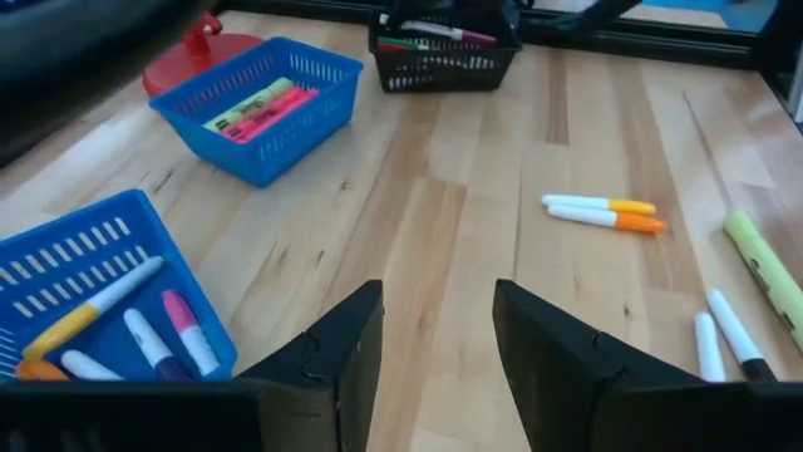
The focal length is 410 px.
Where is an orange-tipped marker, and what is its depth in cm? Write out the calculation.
Location: (625, 221)
Opposite edges: (548, 211), (665, 227)
Size in the image = sqrt((665 - 548)**2 + (227 - 211)**2) = 118 px
Real size ~ 8.8 cm
Depth = focal length * real size / size in the image = 410 * 8.8 / 118 = 30.6 cm
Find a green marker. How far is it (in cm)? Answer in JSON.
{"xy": [280, 87], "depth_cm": 41.0}
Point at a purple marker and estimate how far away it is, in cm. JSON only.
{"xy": [163, 362], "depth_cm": 22.9}
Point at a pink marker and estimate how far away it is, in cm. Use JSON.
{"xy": [180, 313], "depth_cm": 24.8}
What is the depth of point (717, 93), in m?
0.457
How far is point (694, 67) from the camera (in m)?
0.497
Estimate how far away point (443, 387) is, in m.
0.235
